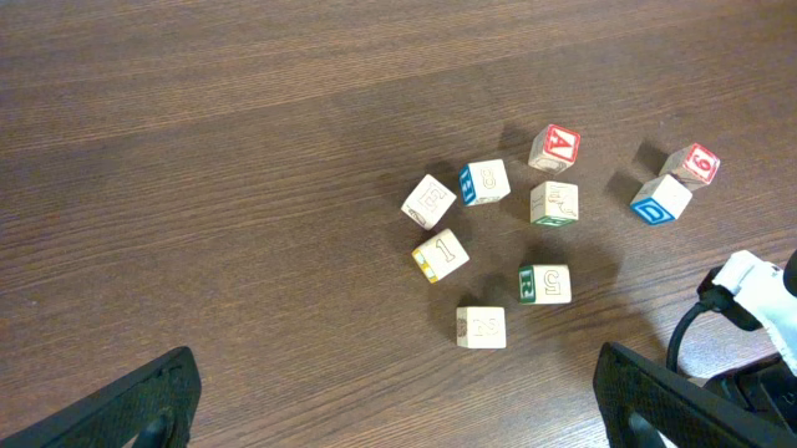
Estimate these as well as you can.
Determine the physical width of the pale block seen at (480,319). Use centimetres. 3.6 centimeters
